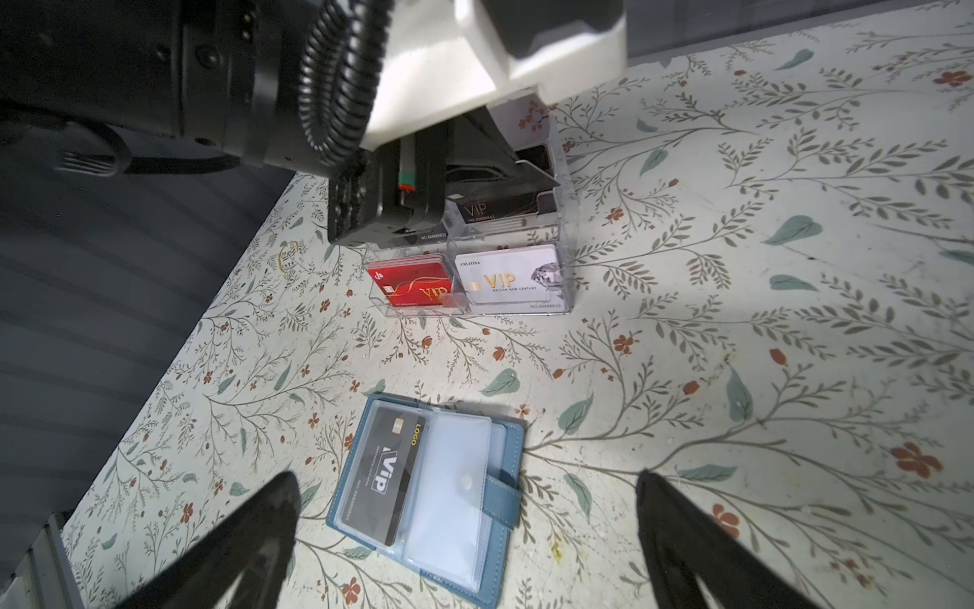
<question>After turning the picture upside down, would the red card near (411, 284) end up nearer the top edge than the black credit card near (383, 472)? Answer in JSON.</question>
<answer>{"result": "no"}</answer>
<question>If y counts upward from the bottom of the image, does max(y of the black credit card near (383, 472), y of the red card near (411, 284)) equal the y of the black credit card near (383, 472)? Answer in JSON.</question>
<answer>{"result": "no"}</answer>
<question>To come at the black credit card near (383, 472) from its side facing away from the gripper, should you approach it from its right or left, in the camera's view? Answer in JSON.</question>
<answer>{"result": "left"}</answer>
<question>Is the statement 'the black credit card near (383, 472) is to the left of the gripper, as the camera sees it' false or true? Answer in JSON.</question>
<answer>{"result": "true"}</answer>
